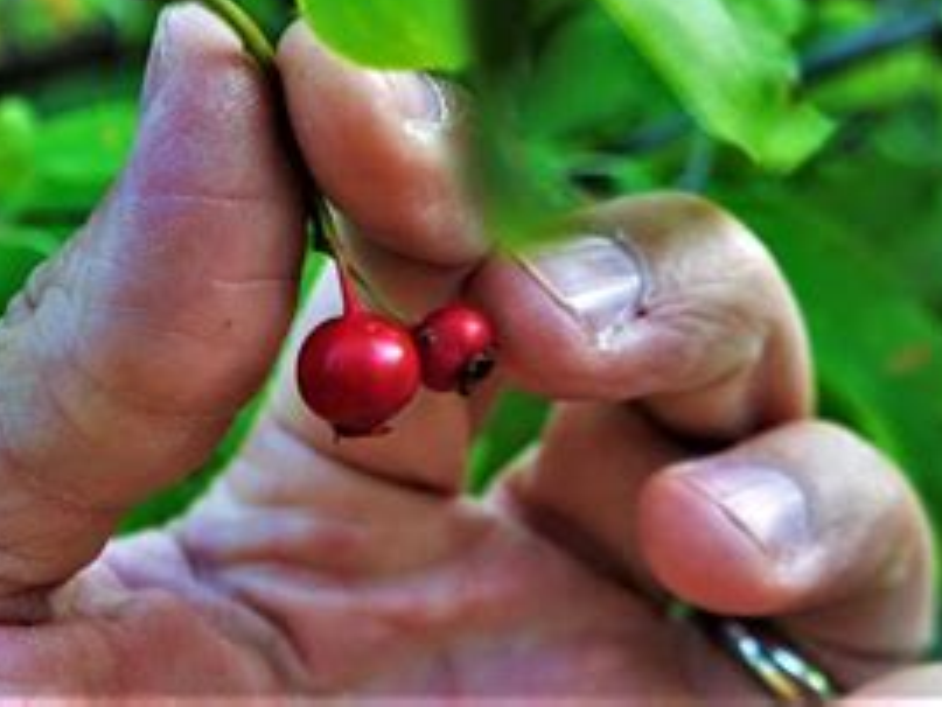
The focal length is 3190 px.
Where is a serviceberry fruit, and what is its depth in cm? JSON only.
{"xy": [358, 369], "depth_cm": 23.9}
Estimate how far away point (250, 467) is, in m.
0.330
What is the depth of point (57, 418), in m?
0.249
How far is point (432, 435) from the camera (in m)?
0.316
